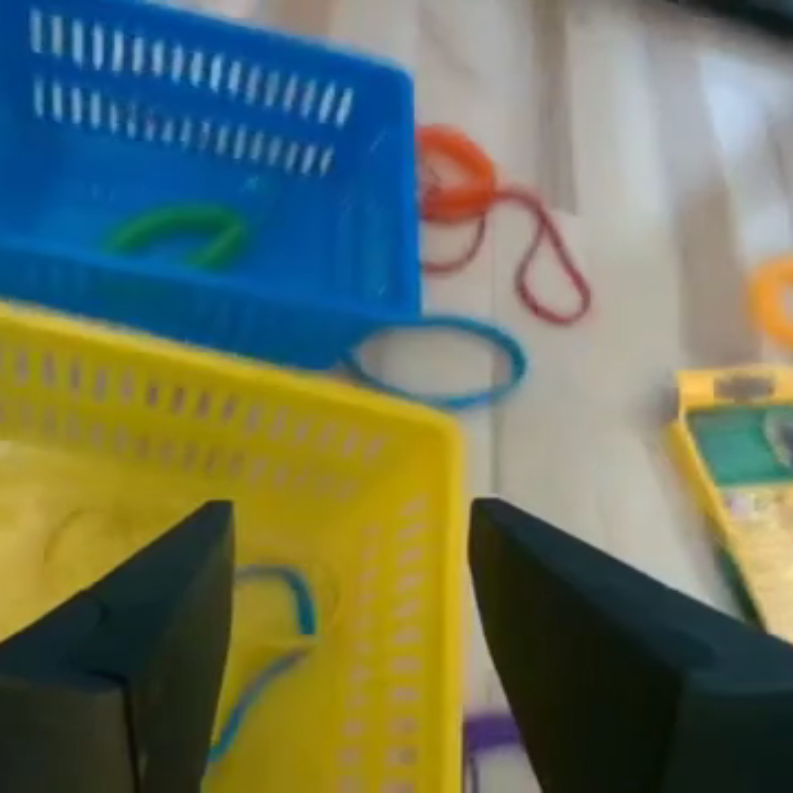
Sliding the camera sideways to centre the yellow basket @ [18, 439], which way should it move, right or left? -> Left.
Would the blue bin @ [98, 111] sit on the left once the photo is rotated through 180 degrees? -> No.
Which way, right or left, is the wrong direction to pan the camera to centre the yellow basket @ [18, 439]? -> Right.
